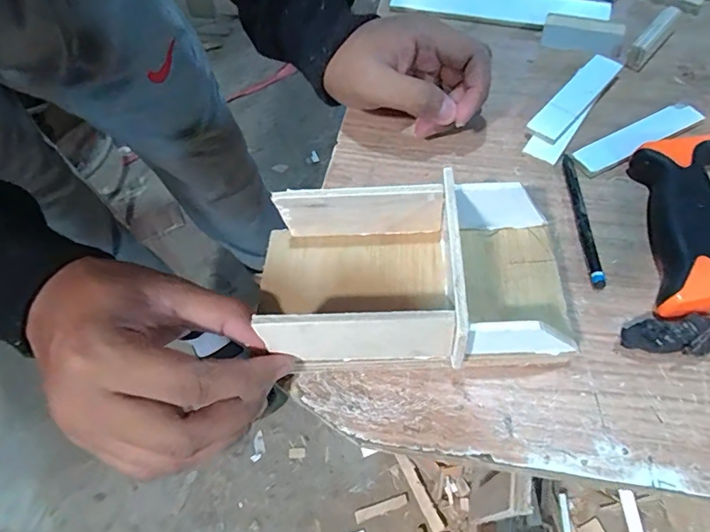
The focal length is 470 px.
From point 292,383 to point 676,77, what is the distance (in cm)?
36.4

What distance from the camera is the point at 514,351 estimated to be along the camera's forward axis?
0.23 metres

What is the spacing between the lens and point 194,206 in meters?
0.82

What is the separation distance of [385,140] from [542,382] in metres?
0.20

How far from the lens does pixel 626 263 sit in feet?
0.89

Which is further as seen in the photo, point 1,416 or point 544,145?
point 1,416

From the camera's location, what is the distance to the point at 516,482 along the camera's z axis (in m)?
0.39

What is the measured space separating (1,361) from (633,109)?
50.37 inches

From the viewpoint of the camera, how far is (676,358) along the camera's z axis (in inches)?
9.34

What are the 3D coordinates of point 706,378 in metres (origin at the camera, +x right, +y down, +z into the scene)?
(0.187, 0.060, 0.232)

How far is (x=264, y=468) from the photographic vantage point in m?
0.96

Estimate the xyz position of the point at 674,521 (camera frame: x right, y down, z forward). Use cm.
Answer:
(58.7, 47.0, 80.0)

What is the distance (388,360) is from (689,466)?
15.7 centimetres

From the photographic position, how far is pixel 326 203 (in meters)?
0.25

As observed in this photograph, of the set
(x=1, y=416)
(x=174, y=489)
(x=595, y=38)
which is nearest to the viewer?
(x=595, y=38)

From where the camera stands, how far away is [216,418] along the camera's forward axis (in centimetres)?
22.6

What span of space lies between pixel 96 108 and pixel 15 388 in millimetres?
795

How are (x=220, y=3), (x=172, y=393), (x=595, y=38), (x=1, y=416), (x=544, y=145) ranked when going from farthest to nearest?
(x=220, y=3) → (x=1, y=416) → (x=595, y=38) → (x=544, y=145) → (x=172, y=393)

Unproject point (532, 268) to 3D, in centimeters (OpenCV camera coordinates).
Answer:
(10.0, 0.2, 25.6)

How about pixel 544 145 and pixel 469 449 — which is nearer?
pixel 469 449

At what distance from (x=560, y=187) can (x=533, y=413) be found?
154 mm

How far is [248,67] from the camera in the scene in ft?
5.18

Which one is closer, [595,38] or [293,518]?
[595,38]
